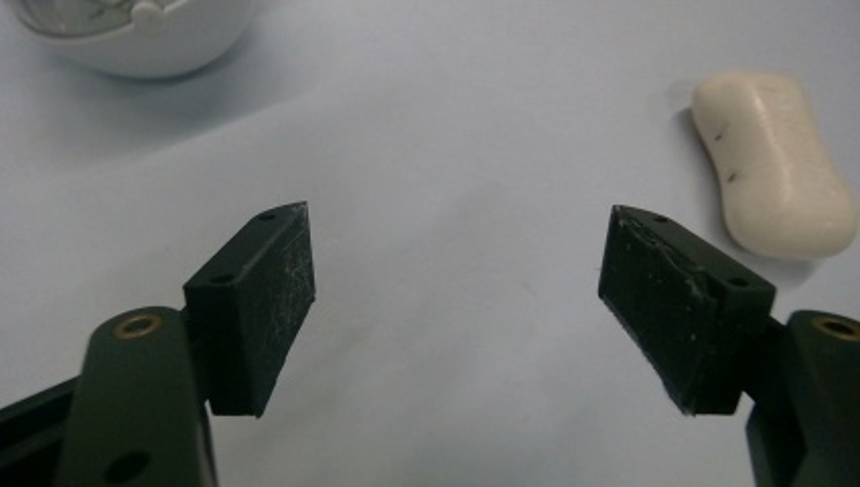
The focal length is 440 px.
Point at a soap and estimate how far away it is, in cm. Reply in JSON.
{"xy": [775, 161], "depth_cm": 17.8}
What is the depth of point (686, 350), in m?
0.078
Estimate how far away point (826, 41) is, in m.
0.267
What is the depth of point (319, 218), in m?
0.168
